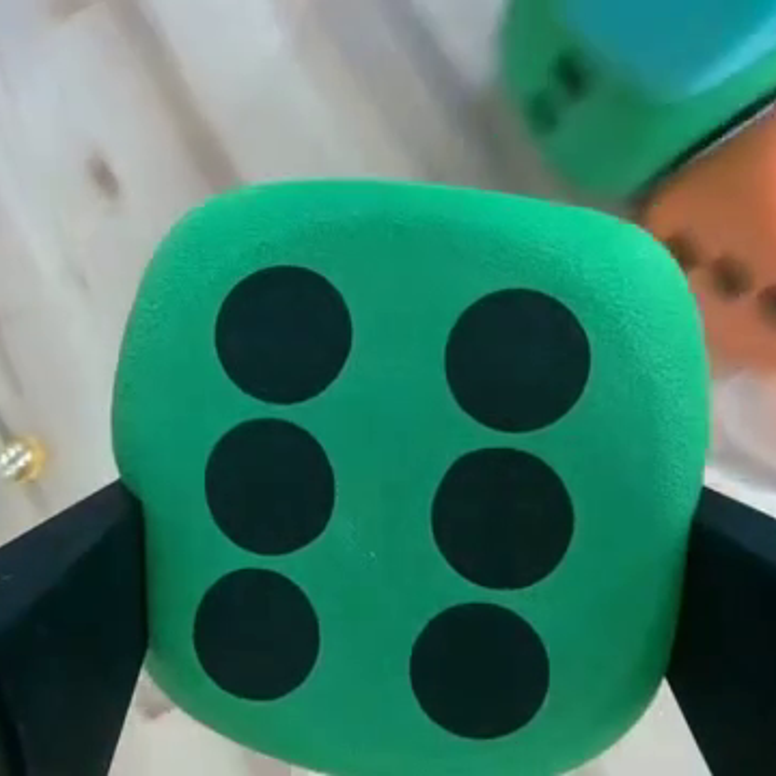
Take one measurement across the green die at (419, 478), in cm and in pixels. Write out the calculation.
Real size ≈ 6.8 cm
Endpoints: (121, 478), (699, 478)
Size in the image = 699 − 121 = 578 px
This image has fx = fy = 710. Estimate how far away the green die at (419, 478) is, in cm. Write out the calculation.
Depth = focal length × real size ÷ size in the image = 710 × 6.8 ÷ 578 = 8.4 cm
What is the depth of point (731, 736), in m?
0.084
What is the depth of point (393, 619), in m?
0.083
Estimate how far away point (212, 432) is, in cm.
8.5
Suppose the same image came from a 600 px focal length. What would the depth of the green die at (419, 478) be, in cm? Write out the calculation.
Depth = focal length × real size ÷ size in the image = 600 × 6.8 ÷ 578 = 7.1 cm
